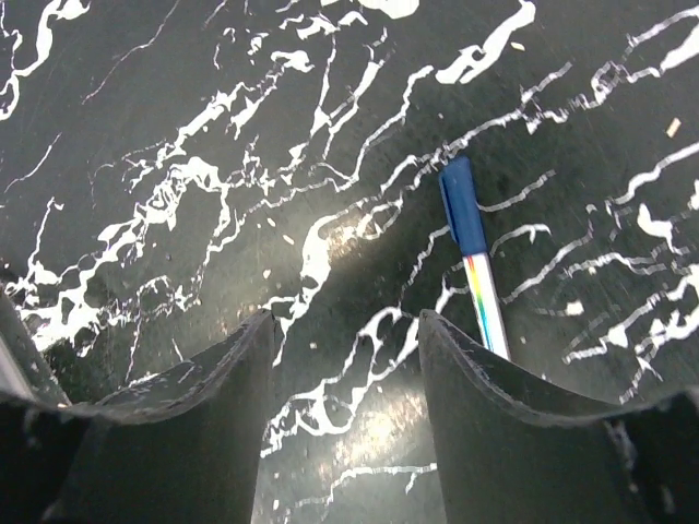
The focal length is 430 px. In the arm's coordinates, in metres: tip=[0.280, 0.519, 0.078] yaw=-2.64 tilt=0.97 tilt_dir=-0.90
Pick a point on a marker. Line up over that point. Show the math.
Marker: at (454, 177)
Spot straight below the gripper: (381, 315)
Gap right in the image ≈ 0.037 m
Gap up in the image ≈ 0.063 m
Image right, in the arm's axes = (cos(yaw), sin(yaw)) = (cos(-2.64), sin(-2.64)) = (-0.877, -0.481)
Image up, in the arm's axes = (-sin(yaw), cos(yaw)) = (0.481, -0.877)
Move = gap right × image right + gap up × image up = 0.037 × (-0.877, -0.481) + 0.063 × (0.481, -0.877) = (-0.002, -0.073) m
Goal = tip + move = (0.280, 0.519) + (-0.002, -0.073) = (0.278, 0.446) m
Length of the move = √((-0.002)² + (-0.073)²) = 0.073 m
Already lined up (within 0.02 m)? 0.073 ≥ 0.02, so no
